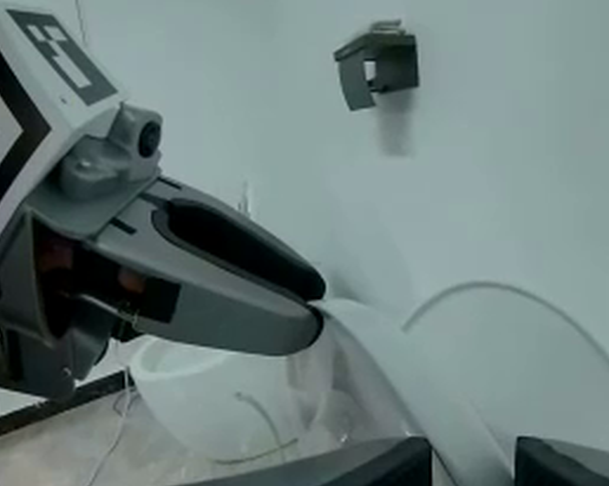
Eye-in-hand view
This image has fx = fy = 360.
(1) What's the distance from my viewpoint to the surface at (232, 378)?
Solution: 100.9 centimetres
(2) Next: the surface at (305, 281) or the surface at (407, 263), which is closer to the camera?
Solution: the surface at (305, 281)
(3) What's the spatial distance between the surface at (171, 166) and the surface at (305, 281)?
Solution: 163.3 centimetres
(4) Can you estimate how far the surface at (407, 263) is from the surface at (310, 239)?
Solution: 71.5 centimetres
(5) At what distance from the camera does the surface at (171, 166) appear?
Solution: 169.4 centimetres
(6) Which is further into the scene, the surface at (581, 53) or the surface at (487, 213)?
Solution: the surface at (487, 213)
